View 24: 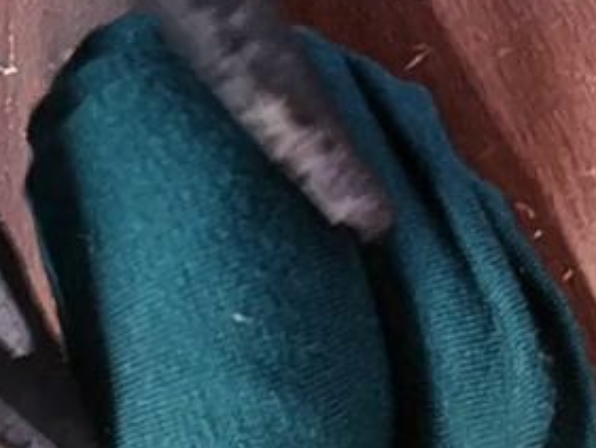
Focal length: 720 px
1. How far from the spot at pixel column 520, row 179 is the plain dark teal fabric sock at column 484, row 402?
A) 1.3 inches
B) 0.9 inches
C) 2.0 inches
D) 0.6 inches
A)
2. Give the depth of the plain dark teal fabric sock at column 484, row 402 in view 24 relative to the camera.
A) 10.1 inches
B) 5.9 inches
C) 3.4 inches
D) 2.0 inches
C)
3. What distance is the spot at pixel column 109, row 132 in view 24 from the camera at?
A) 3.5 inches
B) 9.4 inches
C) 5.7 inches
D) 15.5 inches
A)
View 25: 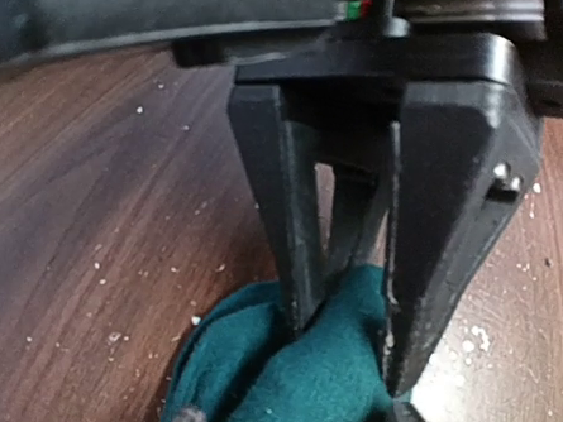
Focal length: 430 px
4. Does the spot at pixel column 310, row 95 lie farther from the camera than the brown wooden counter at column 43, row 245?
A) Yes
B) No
B)
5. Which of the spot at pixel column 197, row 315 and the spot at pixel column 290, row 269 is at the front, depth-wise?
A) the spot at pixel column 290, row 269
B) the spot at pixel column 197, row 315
A)
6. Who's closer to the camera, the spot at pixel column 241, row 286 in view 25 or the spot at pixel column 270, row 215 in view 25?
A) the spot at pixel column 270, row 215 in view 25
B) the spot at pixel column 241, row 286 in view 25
A)
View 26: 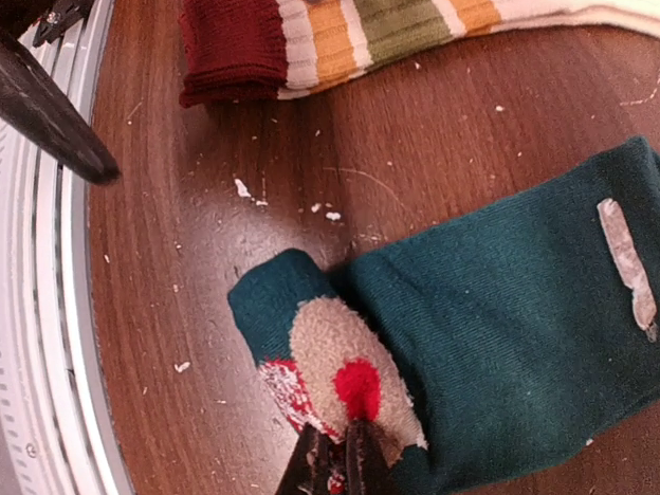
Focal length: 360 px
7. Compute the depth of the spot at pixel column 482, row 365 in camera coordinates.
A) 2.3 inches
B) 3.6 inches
B)
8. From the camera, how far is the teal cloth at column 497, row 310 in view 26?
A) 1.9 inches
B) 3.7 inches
B)
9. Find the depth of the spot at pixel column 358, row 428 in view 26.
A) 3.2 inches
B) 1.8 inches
A)
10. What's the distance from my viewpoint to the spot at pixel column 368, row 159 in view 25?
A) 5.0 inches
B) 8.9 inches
A)
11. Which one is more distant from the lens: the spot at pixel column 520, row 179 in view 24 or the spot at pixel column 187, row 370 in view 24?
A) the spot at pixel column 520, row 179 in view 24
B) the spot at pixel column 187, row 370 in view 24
A)
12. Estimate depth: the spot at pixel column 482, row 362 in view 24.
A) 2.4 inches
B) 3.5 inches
B)
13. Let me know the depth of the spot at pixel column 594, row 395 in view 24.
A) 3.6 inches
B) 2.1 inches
A)
